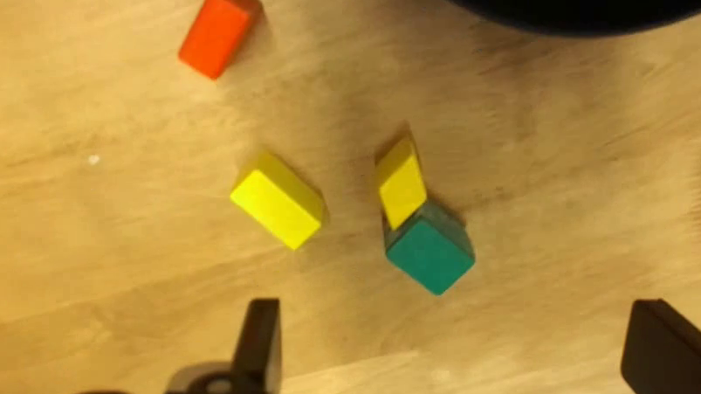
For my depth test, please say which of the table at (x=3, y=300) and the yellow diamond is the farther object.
The table.
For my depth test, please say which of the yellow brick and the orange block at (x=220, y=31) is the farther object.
The yellow brick.
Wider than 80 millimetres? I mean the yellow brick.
Nope.
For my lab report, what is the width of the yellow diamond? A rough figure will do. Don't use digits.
Nineteen millimetres.
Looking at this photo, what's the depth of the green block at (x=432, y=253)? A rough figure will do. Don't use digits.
Two hundred sixty-nine millimetres.
